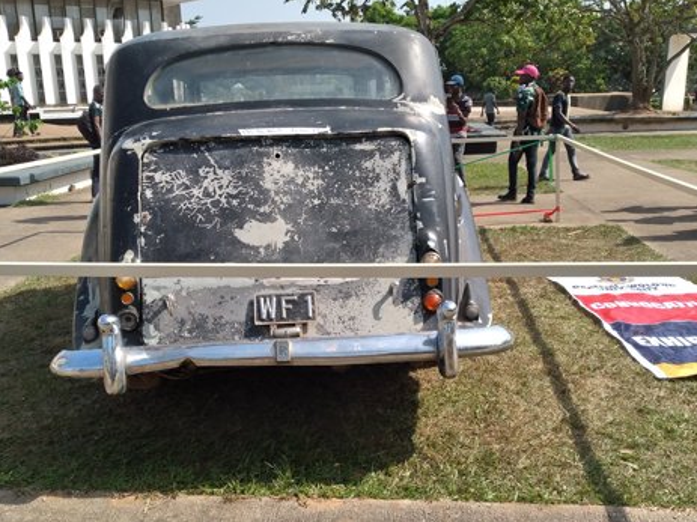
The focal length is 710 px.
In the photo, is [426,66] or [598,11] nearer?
[426,66]

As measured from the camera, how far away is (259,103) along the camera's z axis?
357 centimetres

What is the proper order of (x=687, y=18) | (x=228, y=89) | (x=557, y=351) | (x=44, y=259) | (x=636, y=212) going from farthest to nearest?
(x=687, y=18) > (x=636, y=212) > (x=44, y=259) > (x=557, y=351) > (x=228, y=89)

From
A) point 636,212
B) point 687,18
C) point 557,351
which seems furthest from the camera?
point 687,18

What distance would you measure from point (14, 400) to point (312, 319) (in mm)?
1947

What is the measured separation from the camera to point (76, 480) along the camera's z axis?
10.1 feet

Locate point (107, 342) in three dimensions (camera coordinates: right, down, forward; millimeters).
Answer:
(-975, 329, 2837)

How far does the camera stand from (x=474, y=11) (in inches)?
565

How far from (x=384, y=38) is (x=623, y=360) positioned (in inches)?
89.1

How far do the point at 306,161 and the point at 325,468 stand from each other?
4.56 feet

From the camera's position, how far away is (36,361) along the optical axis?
4.38 m

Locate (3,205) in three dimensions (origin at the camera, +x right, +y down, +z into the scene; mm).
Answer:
(-5129, -829, 10420)

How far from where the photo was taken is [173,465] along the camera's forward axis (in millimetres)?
3163

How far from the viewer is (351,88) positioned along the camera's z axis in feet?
12.1

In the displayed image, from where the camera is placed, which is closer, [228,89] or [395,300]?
[395,300]

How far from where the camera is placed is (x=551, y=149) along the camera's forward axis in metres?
9.61

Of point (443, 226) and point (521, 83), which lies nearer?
point (443, 226)

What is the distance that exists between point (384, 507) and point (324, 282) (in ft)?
3.19

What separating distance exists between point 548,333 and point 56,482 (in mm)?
3026

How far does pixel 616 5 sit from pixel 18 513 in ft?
74.5

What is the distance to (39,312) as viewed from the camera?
530 centimetres

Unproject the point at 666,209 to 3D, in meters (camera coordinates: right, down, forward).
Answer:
(3.71, -0.60, 8.40)

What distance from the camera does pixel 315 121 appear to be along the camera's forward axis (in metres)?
3.36
